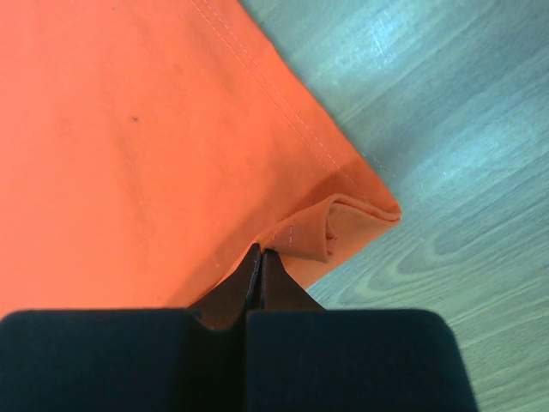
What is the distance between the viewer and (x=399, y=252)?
19.4 cm

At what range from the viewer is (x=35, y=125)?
213 millimetres

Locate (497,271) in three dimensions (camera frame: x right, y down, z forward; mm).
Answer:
(123, 36, 186)

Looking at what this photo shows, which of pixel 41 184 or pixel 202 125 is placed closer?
pixel 202 125

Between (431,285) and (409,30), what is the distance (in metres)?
0.138

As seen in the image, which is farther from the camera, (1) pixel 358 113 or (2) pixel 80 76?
(2) pixel 80 76

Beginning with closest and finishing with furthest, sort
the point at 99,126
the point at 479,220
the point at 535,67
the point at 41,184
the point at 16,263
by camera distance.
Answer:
the point at 535,67 → the point at 479,220 → the point at 99,126 → the point at 41,184 → the point at 16,263

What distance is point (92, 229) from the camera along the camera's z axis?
230 millimetres

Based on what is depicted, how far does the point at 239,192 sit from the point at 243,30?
0.286ft

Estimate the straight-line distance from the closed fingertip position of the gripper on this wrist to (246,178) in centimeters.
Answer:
6.2

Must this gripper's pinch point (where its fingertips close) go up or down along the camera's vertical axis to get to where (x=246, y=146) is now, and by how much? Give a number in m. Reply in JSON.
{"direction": "up", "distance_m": 0.054}

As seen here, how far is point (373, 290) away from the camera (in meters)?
0.204

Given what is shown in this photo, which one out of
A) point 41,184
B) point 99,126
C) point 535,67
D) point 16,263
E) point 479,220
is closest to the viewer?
point 535,67

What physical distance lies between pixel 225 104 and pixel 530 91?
0.151 metres

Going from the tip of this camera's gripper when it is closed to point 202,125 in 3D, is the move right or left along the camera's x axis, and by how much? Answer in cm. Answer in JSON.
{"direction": "left", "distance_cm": 3.7}

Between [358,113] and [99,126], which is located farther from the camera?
[99,126]

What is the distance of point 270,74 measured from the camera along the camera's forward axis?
0.580ft

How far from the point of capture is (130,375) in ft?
0.099

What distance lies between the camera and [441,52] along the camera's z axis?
6.25 inches

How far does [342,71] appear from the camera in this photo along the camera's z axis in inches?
6.68

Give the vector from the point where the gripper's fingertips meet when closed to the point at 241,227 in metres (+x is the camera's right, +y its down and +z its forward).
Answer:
(-0.016, -0.008, 0.059)

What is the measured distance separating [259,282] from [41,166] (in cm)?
19.9

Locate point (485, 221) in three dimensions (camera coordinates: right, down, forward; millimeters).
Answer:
(112, 8, 179)

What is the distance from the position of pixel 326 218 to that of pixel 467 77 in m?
0.098

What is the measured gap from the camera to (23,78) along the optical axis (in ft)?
0.672

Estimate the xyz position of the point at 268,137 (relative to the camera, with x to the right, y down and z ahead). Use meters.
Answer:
(-0.004, -0.039, 0.187)

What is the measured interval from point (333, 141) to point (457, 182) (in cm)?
6.9
